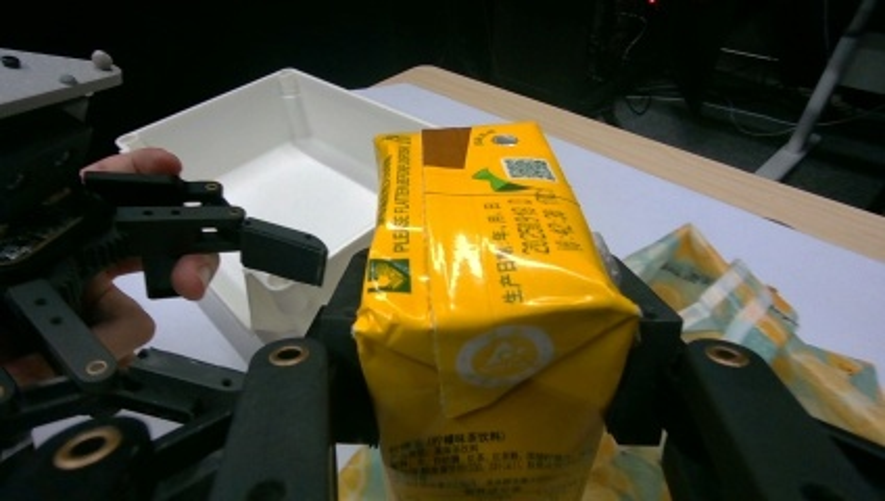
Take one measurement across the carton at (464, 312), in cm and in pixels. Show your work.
True span ≈ 4.1 cm
Edges: (357, 312), (637, 312)
Apparent span = 637 - 357 = 280 px
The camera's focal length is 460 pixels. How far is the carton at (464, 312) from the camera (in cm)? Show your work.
Depth = focal length * true span / apparent span = 460 * 4.1 / 280 = 6.7 cm
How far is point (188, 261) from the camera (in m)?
0.204
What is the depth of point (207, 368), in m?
0.138
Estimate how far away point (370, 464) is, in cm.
18.7
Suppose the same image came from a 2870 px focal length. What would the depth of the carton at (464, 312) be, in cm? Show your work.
Depth = focal length * true span / apparent span = 2870 * 4.1 / 280 = 42.0 cm
